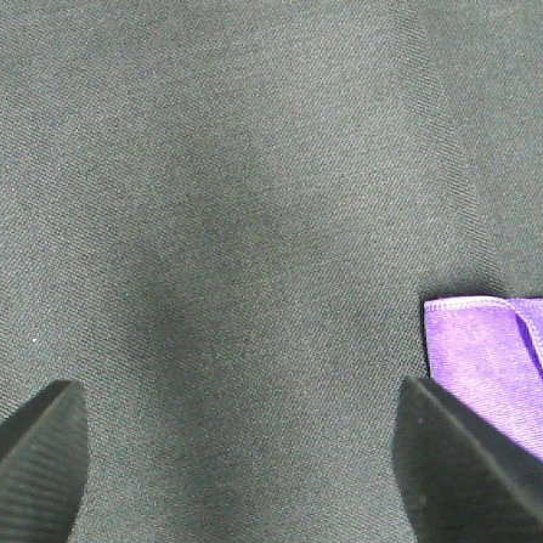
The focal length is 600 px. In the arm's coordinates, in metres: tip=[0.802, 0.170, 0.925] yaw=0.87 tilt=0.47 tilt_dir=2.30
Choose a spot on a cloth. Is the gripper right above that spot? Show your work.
Cloth: pixel (541, 367)
Where the gripper would land: (208, 365)
Error right in the picture ≈ 0.165 m
Error up in the picture ≈ 0.001 m
Picture right, in the arm's axes = (cos(yaw), sin(yaw)) = (cos(0.87), sin(0.87)) = (0.645, 0.764)
Picture up, in the arm's axes = (-sin(yaw), cos(yaw)) = (-0.764, 0.645)
Move = error right × picture right + error up × picture up = 0.165 × (0.645, 0.764) + 0.001 × (-0.764, 0.645) = (0.106, 0.127) m
New position = tip + move = (0.802, 0.170) + (0.106, 0.127) = (0.908, 0.297) m
Distance to move = √(0.106² + 0.127²) = 0.165 m
Lined up (within 0.02 m)? 0.165 ≥ 0.02, so no
